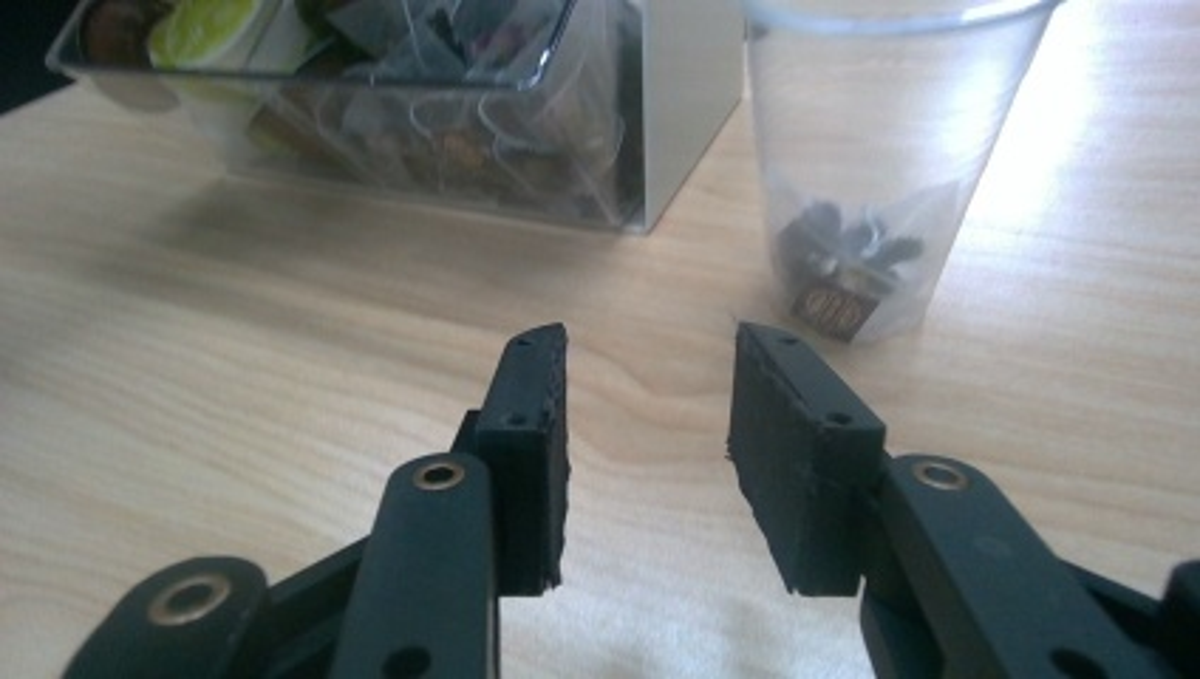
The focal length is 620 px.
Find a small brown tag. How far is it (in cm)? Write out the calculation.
Position in the image: (836, 309)
Opposite edges: (796, 297), (862, 322)
Span in pixels = √((862 − 796)² + (322 − 297)²) = 71 px
Actual span ≈ 2.0 cm
Distance from the camera = focal length × actual span ÷ span in pixels = 620 × 2.0 ÷ 71 = 17.5 cm
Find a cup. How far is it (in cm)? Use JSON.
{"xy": [884, 77], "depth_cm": 12.3}
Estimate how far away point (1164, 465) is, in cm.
14.2
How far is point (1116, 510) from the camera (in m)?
0.136
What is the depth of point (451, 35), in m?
0.243
